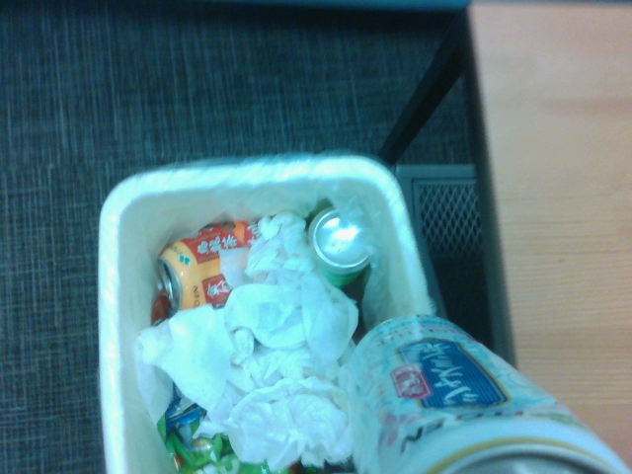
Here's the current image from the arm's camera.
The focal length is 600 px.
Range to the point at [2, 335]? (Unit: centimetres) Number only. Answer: 73.8
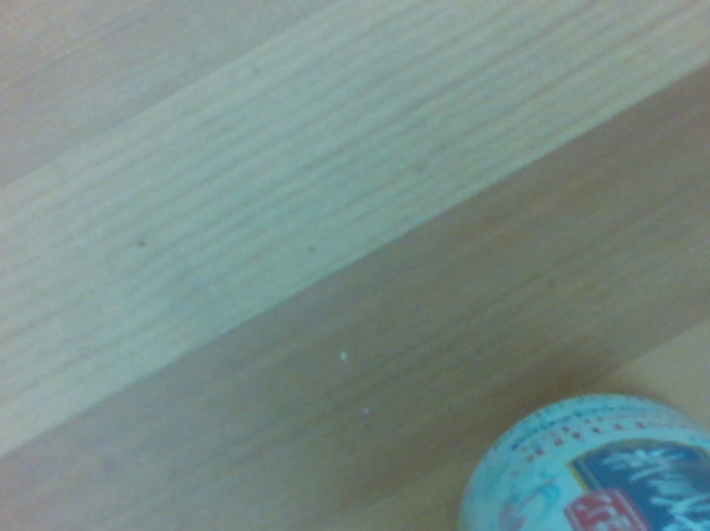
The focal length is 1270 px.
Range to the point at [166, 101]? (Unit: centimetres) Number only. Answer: 24.3
